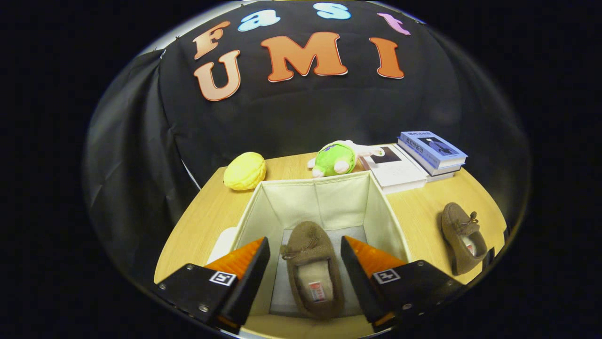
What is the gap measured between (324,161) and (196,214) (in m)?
0.540

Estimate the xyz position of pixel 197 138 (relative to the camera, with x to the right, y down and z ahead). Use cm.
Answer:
(-64.1, -25.6, 73.0)

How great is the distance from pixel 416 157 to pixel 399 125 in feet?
1.075

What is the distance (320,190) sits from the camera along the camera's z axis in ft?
0.843

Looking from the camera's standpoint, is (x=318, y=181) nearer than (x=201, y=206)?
Yes

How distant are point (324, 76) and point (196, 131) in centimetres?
76.7

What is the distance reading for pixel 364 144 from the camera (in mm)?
737

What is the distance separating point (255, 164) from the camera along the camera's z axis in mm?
516

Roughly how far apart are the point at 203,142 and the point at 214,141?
0.088 meters

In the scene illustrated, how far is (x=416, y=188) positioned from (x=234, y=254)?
1.577 feet

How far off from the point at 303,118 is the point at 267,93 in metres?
0.218

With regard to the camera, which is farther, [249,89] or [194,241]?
[249,89]

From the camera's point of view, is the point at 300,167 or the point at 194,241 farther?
the point at 300,167

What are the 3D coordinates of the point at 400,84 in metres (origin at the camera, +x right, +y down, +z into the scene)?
(0.466, -0.510, 0.517)

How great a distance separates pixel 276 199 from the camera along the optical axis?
284 millimetres

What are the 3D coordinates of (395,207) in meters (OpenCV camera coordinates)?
(0.232, 0.095, 0.344)

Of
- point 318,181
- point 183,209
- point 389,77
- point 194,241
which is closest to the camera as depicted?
point 318,181

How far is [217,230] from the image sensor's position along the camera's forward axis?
397mm

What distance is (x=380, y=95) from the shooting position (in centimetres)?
57.2

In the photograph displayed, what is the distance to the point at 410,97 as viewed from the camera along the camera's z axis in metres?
0.547

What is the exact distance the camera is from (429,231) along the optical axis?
0.811 feet

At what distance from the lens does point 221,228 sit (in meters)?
0.405

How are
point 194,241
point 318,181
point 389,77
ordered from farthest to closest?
point 389,77 > point 194,241 > point 318,181
